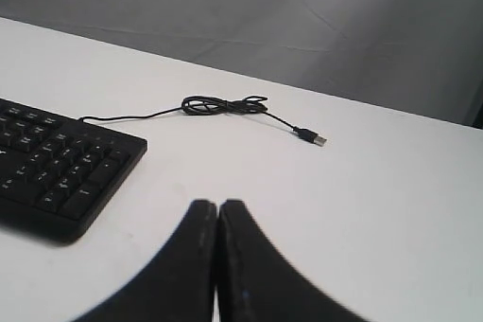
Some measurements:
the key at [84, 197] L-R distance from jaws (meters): 0.10 to the left
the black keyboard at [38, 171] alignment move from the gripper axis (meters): 0.14 to the left, 0.09 down
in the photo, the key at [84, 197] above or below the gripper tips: above
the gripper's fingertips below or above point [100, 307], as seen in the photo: above
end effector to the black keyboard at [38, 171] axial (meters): 0.24
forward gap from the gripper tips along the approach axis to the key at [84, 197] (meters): 0.22
